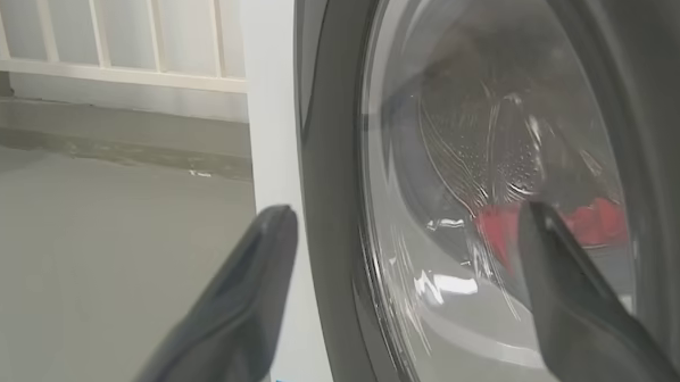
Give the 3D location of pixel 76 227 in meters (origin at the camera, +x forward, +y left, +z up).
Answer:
(1.270, 0.556, -0.076)

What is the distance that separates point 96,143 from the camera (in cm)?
152.9

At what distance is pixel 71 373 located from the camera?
887 mm

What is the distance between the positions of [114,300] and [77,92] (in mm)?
804

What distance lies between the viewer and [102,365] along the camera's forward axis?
89.4 cm

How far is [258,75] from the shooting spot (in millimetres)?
501

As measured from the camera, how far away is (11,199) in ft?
4.635

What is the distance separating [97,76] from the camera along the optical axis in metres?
1.461

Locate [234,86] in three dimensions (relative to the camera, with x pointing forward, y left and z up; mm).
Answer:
(1359, 250, 250)

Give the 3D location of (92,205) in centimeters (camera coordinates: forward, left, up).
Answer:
(136.3, 56.4, -3.0)

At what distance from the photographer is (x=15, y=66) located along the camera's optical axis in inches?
60.15

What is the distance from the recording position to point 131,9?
1352 millimetres

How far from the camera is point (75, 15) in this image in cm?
140.8
